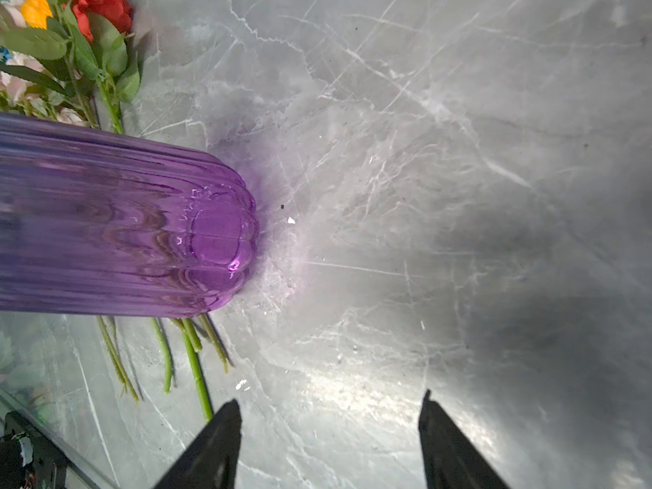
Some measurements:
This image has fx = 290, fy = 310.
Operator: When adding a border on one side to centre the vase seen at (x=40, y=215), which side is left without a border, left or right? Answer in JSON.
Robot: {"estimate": "right"}
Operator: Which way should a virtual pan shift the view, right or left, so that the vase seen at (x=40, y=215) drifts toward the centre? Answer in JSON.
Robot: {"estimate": "left"}
